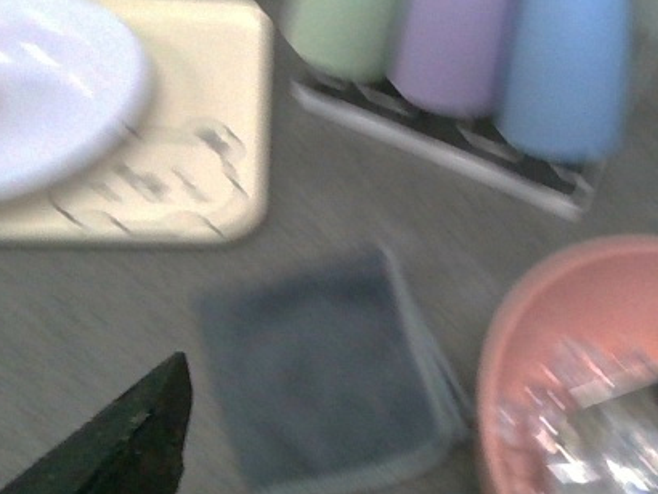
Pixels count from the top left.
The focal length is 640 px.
Question: Find the depth of pixel (175, 61). (Unit: centimeters) No need to be exact.
Answer: 52 cm.

Question: Of the two, pixel (236, 323) and pixel (20, 140), which is closest to the camera?
Answer: Pixel (236, 323).

Question: Pixel (68, 76) is how far from pixel (20, 140)? (Unit: centimeters) No need to be exact.
Answer: 7 cm.

